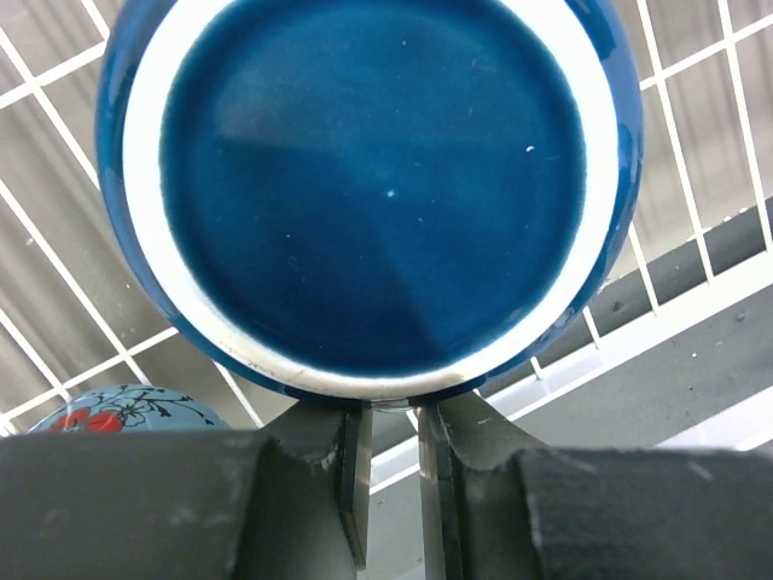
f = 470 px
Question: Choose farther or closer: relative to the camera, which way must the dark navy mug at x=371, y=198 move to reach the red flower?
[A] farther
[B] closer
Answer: [A] farther

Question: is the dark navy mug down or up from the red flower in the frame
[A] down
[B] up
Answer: [B] up

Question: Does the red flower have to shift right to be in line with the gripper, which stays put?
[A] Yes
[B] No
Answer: [A] Yes

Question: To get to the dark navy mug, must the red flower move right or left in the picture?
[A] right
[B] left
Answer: [A] right

